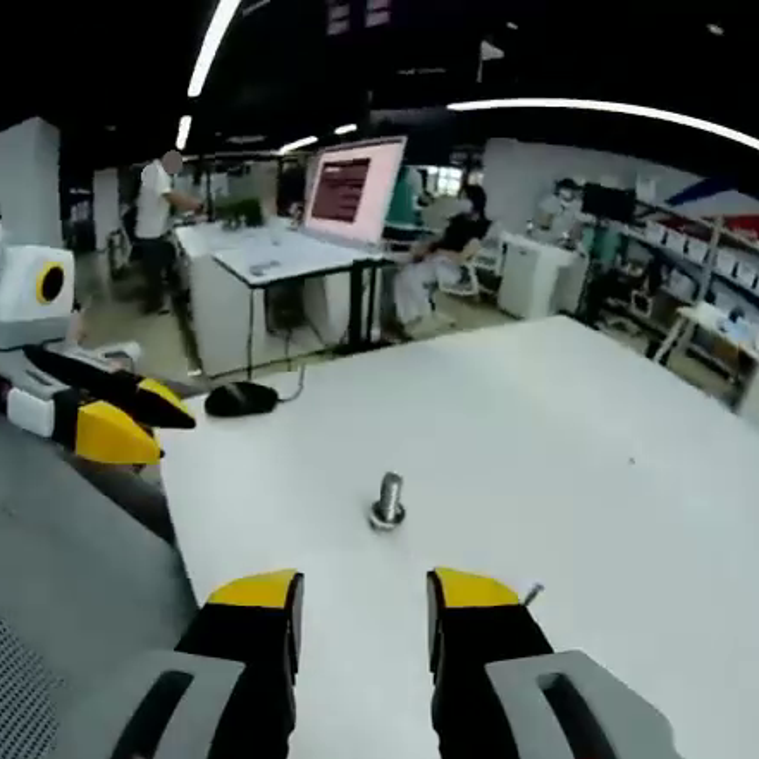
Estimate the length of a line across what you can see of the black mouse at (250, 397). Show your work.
Real size ≈ 10.7 cm
Edges: (206, 403), (276, 394)
Size in the image = √((276 - 206)² + (403 - 394)²) = 71 px
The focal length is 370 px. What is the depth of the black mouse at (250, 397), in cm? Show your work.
Distance from the camera = focal length · real size / size in the image = 370 · 10.7 / 71 = 55.8 cm
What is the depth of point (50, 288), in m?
0.176
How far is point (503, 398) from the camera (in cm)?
58.9
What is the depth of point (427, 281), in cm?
223.1
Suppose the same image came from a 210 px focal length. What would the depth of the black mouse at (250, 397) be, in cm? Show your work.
Distance from the camera = focal length · real size / size in the image = 210 · 10.7 / 71 = 31.6 cm
